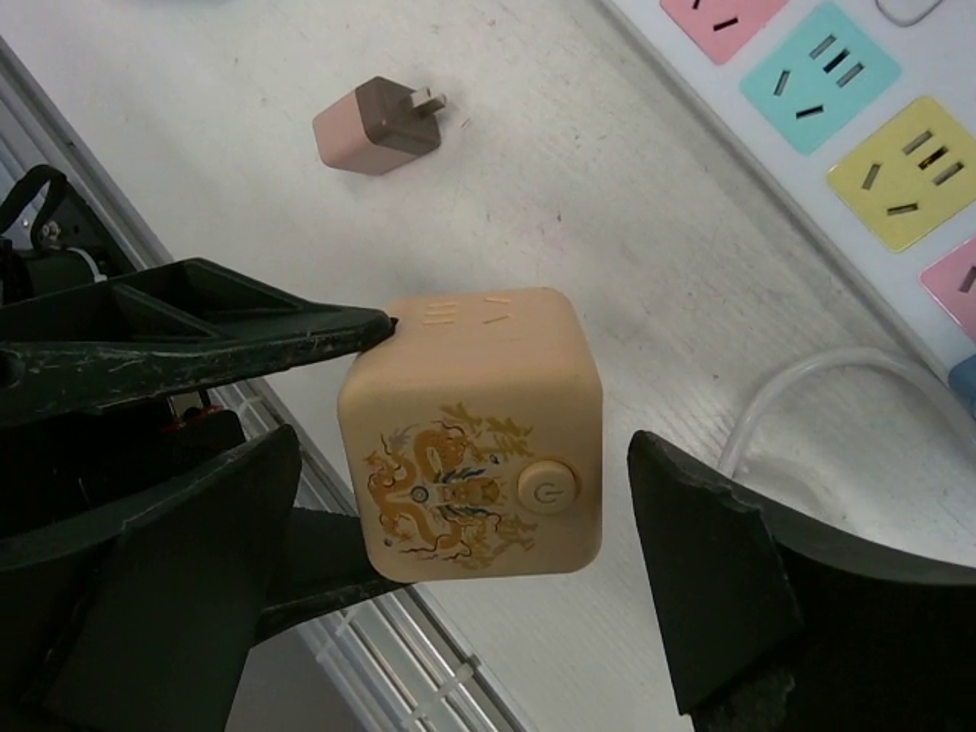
Sliding the camera sideways to get the white power strip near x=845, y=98 out of the shot quickest, which way should it move, right or left?

Left.

Suppose the white power strip is dragged straight away from the tan cube plug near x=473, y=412. Which way does it move in the camera's view, left or right?

Right.

Assuming identical actual sizes, which would cover fewer pixels: the tan cube plug or the white power strip?

The white power strip.

